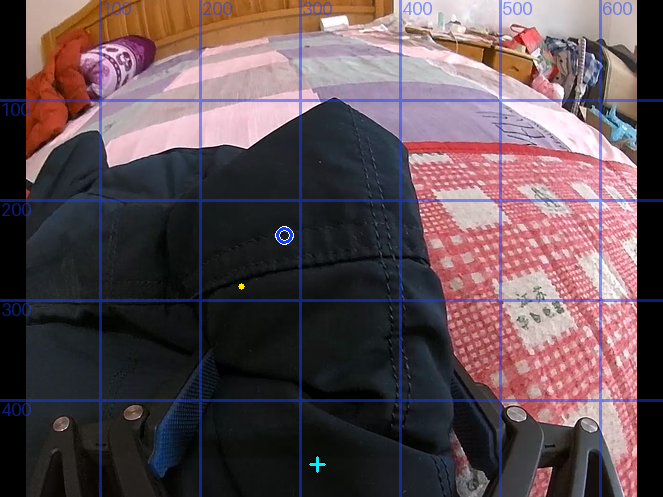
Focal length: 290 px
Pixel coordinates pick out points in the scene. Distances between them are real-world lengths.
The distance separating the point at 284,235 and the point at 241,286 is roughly 0.022 metres.
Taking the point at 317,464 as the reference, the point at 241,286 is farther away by 0.029 metres.
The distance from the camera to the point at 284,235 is 0.091 metres.
